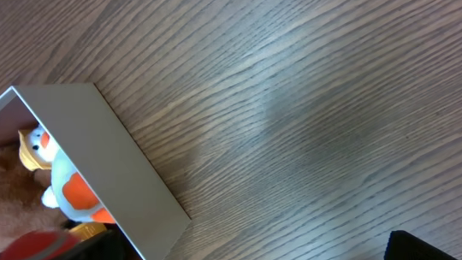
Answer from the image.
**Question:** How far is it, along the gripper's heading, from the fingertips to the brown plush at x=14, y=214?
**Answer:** About 15.2 cm along the axis.

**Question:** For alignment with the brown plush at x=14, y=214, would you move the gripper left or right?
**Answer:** Left, that's it.

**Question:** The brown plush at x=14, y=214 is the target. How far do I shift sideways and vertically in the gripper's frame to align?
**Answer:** Move the gripper 24.1 cm to the left and 10.9 cm down.

